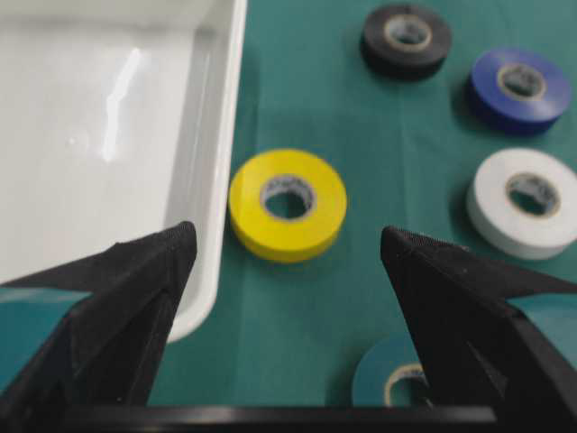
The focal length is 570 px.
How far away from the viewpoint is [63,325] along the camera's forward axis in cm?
9.2

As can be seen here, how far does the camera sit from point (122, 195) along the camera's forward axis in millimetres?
371

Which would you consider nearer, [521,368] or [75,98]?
[521,368]

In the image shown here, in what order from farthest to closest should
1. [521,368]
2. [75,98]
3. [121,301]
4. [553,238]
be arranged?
[75,98] → [553,238] → [121,301] → [521,368]

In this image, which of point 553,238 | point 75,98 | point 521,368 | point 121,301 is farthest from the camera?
point 75,98

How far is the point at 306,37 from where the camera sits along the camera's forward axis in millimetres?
461

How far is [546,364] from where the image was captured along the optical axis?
8.6 cm

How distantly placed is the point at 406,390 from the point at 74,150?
0.26 m

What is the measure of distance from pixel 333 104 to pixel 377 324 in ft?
0.56

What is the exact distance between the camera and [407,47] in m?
0.44

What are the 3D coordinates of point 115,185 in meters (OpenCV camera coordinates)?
(-0.106, -0.018, 0.375)

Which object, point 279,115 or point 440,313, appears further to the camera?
point 279,115

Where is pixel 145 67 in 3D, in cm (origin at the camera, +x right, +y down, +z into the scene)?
(-10.0, -10.9, 42.9)

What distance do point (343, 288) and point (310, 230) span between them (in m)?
0.04

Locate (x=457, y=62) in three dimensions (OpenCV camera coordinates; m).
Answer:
(0.143, -0.120, 0.458)

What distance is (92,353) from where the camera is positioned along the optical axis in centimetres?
10.1

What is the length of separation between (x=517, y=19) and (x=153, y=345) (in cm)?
46.9

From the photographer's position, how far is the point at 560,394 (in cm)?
8.2

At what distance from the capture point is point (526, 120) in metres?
0.41

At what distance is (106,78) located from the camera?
0.42m

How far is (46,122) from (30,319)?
0.34 meters

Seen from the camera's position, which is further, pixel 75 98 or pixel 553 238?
pixel 75 98

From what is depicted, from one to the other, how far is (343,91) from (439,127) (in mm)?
76
